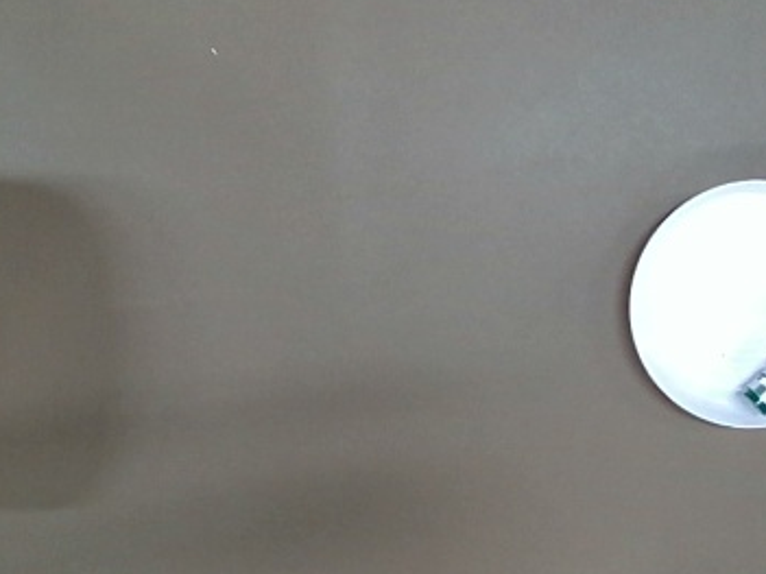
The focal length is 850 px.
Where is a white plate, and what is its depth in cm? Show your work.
Location: (719, 295)
Edges: (753, 180), (753, 428)
Size in pixels = 428 - 180 = 248 px
Real size ~ 18.6 cm
Depth = focal length * real size / size in pixels = 850 * 18.6 / 248 = 63.8 cm
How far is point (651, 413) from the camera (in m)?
0.653
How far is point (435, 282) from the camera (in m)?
0.644
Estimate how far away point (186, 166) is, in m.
0.636
